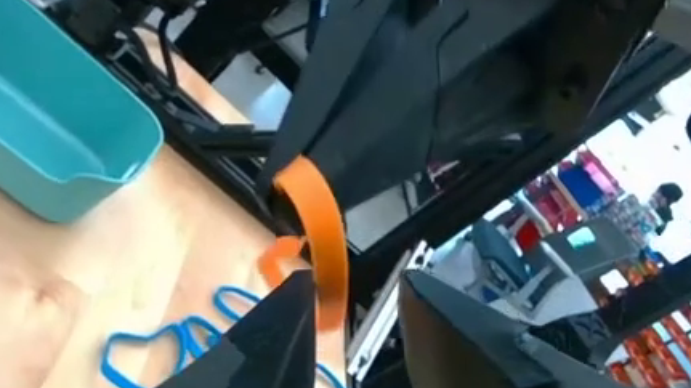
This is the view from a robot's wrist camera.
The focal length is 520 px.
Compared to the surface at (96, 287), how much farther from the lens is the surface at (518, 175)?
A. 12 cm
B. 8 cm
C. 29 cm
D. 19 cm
D. 19 cm
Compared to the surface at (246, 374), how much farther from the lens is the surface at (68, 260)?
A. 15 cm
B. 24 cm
B. 24 cm
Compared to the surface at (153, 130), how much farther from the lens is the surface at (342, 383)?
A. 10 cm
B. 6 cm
A. 10 cm
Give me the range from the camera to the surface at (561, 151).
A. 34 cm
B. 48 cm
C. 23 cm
B. 48 cm
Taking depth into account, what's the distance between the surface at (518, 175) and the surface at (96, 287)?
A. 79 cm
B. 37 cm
B. 37 cm
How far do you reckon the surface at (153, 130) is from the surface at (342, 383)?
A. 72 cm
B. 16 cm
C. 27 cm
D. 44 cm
C. 27 cm
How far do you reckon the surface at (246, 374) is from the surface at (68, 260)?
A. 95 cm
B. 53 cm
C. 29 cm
C. 29 cm
